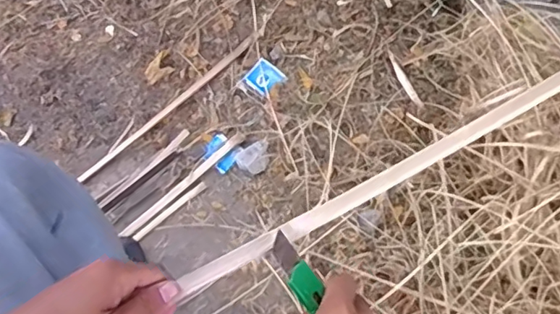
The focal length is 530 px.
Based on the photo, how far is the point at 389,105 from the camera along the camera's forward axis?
95.0cm

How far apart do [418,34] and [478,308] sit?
1.690 feet

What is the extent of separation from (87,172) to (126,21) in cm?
33.4

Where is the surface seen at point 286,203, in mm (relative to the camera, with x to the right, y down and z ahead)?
(12, 81, 935)

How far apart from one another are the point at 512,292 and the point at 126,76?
31.23 inches

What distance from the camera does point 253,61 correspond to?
1030 mm

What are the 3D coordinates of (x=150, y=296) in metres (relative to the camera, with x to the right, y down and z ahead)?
(-0.097, 0.104, 0.399)

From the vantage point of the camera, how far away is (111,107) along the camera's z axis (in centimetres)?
104.2

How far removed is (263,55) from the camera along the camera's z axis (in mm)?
1032

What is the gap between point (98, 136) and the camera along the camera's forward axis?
1019 mm

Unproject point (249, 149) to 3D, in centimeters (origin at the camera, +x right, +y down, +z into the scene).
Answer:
(-5.5, -1.5, 97.4)

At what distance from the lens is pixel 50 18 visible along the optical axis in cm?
111.7

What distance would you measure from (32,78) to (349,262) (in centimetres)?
73.2

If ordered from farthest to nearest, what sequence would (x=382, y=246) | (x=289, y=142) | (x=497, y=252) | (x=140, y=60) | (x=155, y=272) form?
1. (x=140, y=60)
2. (x=289, y=142)
3. (x=382, y=246)
4. (x=497, y=252)
5. (x=155, y=272)

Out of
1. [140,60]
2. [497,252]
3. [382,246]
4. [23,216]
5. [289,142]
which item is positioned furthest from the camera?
[140,60]

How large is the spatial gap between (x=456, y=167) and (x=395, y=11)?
34.7 centimetres

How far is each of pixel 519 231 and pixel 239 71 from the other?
0.571 meters

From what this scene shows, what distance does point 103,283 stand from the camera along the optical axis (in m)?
0.379

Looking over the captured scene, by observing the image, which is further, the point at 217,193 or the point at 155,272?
the point at 217,193

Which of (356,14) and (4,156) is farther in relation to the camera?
(356,14)

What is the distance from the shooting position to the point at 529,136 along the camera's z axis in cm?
78.2

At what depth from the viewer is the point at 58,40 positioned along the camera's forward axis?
110.3 centimetres

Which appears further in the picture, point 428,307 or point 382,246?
point 382,246
